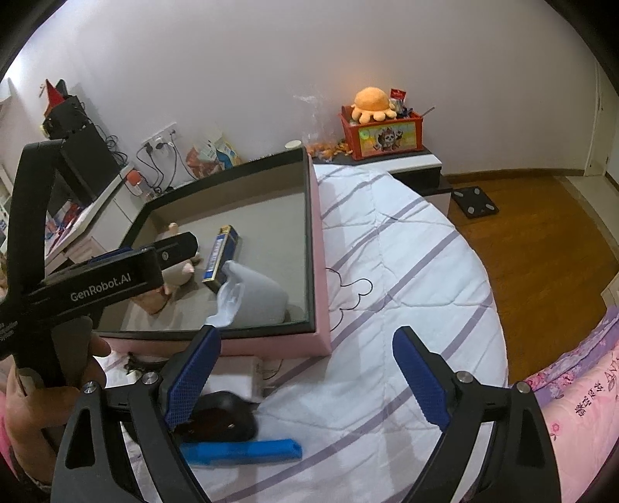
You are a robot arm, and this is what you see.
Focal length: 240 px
the spot at (151, 159) depth from viewpoint	1010 mm
distance camera to the spot at (373, 186)	278 mm
camera depth of the spot at (211, 218)	330 mm
the spot at (151, 159) distance from the spot at (464, 156)	1817 mm
distance from camera to the spot at (214, 106)	875 mm
the spot at (308, 107) depth value	842 mm
viewer distance to the spot at (464, 156)	1109 mm
